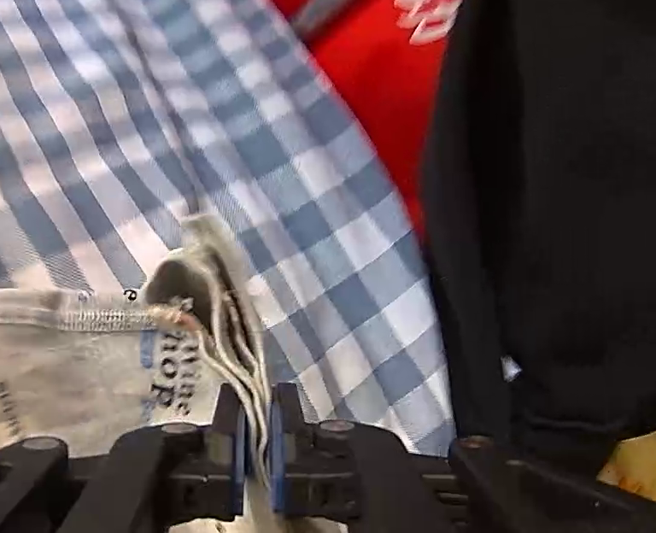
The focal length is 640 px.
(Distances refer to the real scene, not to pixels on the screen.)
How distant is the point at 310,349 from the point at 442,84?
0.16 m

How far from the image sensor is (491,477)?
0.09 metres

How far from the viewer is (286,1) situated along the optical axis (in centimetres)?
40.6

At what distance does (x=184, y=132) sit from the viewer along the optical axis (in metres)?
0.35

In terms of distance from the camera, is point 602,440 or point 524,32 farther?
point 602,440

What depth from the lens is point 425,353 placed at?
390mm

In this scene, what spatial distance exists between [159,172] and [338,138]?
138mm

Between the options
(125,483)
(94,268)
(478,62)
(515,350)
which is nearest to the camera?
(125,483)

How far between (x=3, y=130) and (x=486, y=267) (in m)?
0.26

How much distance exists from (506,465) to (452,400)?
0.32 meters

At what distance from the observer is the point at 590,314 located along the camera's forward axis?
1.099ft

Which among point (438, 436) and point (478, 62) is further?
point (438, 436)

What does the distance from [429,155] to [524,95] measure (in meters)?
0.07

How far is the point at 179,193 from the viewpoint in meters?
0.33

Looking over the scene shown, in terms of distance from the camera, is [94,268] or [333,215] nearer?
[94,268]

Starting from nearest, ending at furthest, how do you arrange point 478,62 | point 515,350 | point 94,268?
point 94,268 < point 478,62 < point 515,350

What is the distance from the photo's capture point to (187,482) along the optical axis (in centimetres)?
9.5

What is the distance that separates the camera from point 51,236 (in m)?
0.25

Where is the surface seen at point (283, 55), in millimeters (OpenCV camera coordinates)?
(-28, -140, 407)

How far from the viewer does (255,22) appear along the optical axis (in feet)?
1.31

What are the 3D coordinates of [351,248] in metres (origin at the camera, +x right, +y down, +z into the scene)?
(0.015, -0.011, 0.394)

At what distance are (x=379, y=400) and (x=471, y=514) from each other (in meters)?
0.29

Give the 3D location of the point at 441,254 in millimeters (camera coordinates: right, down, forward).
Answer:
(64, -6, 352)
